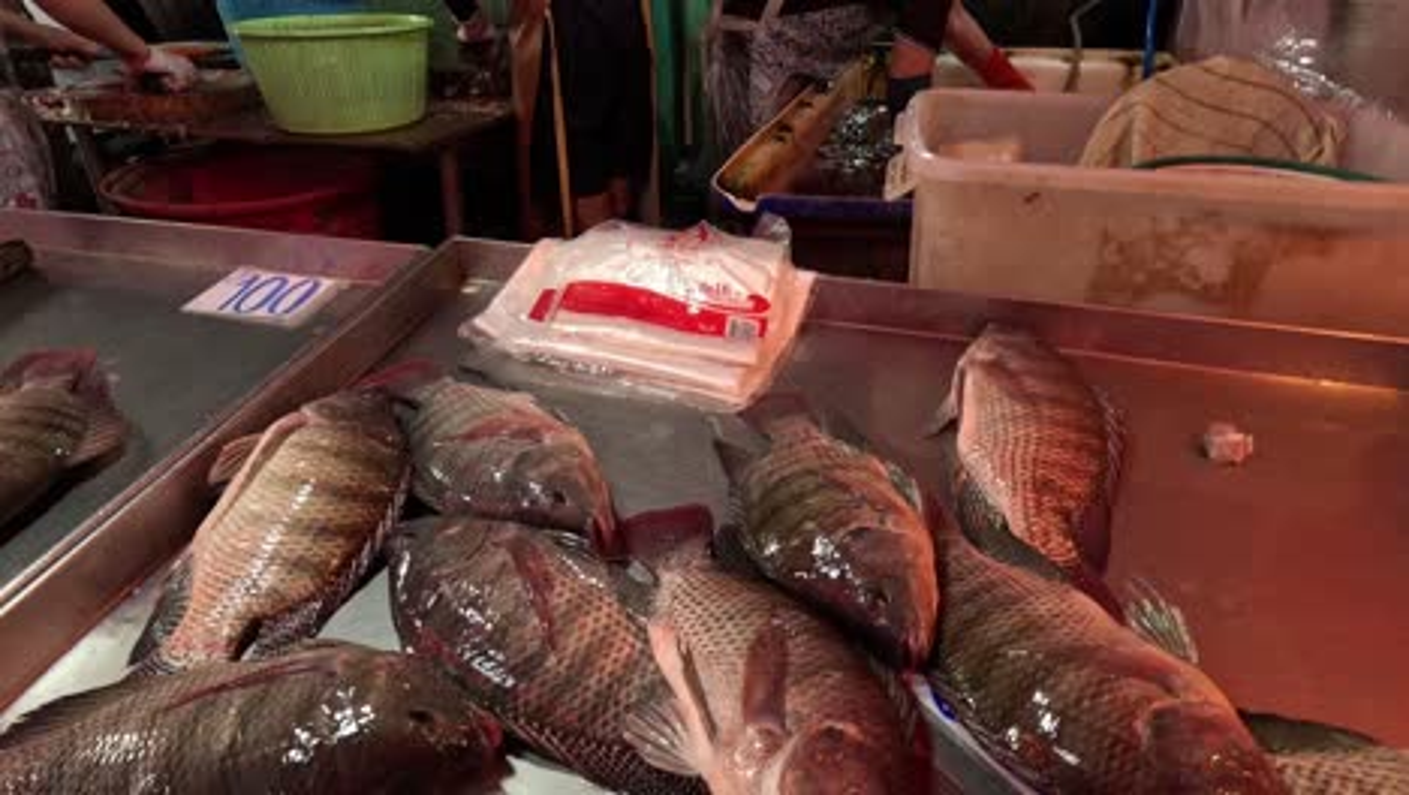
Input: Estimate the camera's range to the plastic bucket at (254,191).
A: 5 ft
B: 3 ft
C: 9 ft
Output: C
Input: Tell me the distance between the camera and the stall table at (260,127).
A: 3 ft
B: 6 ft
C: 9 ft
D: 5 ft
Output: C
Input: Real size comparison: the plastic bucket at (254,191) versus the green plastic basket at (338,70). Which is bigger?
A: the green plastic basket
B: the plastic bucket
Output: B
